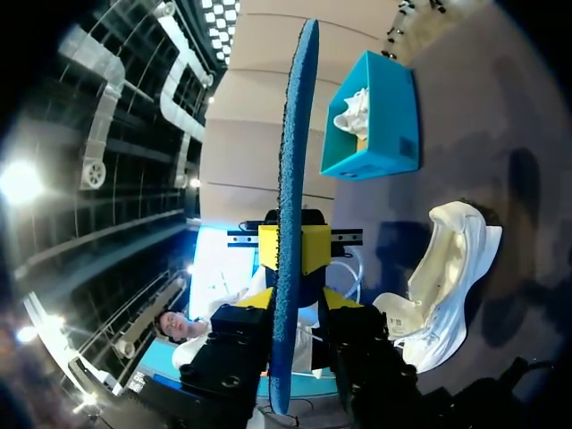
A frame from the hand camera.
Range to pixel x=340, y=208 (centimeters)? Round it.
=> Around 84 centimeters.
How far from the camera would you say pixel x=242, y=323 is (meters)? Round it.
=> Around 0.07 meters.
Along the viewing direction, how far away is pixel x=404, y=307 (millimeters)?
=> Around 206 millimeters.
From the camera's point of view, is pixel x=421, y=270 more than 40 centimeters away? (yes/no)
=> No.
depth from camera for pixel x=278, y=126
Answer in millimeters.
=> Around 1645 millimeters.
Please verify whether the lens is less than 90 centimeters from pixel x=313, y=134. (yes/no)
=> No.
